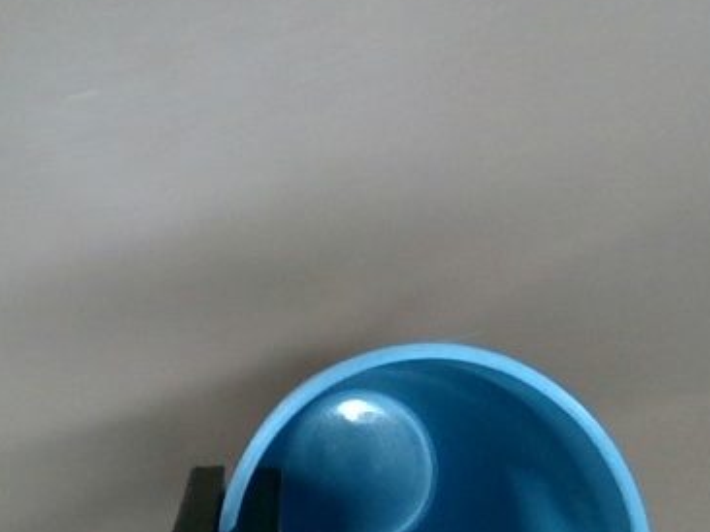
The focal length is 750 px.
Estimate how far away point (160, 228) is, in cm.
28.9
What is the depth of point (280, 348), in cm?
29.6
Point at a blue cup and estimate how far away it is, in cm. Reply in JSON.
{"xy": [439, 461], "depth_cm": 21.4}
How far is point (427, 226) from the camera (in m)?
0.295
